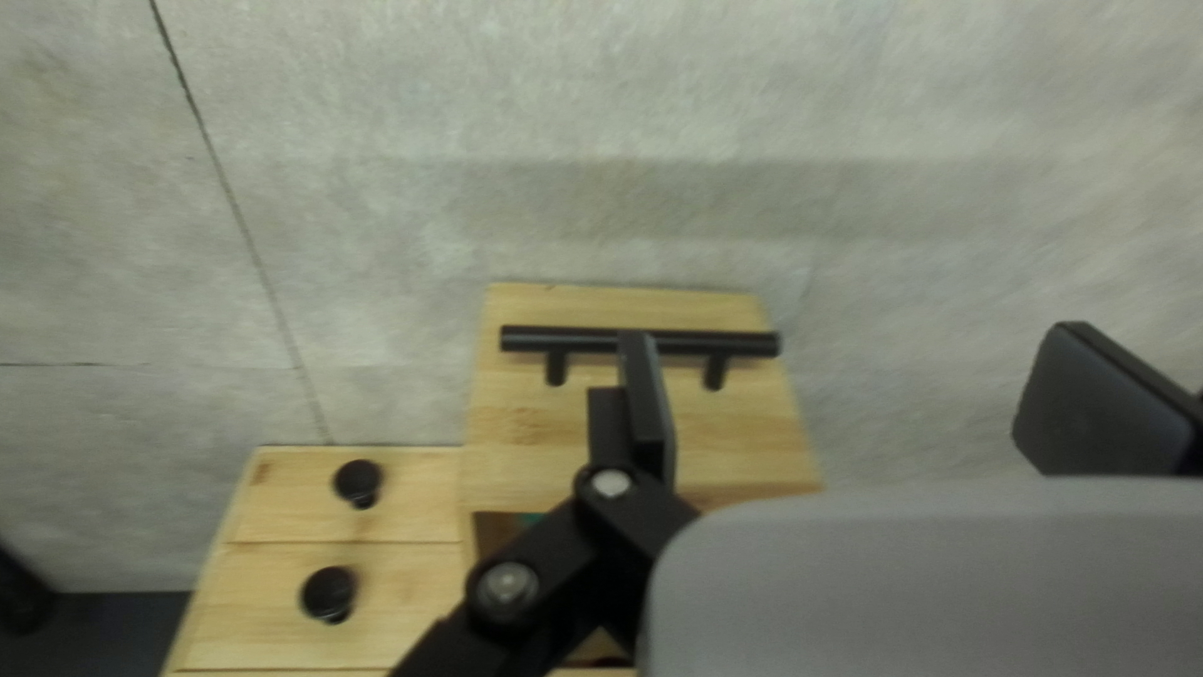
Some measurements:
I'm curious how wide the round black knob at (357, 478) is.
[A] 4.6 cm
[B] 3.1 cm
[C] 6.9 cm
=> B
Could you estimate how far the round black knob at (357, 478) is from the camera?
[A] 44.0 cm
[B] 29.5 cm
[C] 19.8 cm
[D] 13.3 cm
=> A
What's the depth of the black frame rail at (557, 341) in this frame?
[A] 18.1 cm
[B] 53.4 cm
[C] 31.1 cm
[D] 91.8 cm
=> C
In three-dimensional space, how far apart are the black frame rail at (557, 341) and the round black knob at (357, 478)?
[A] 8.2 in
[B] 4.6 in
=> A
